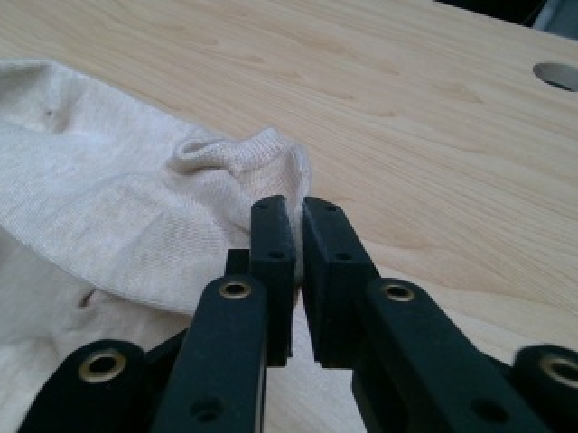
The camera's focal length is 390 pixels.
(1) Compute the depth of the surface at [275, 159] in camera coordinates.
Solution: About 118 mm.
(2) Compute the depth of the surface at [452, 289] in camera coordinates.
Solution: About 192 mm.
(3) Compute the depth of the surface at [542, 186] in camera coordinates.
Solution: About 249 mm.
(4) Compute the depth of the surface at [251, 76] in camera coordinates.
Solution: About 305 mm.
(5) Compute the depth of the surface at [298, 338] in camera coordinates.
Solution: About 167 mm.
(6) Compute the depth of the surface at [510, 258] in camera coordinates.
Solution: About 208 mm.
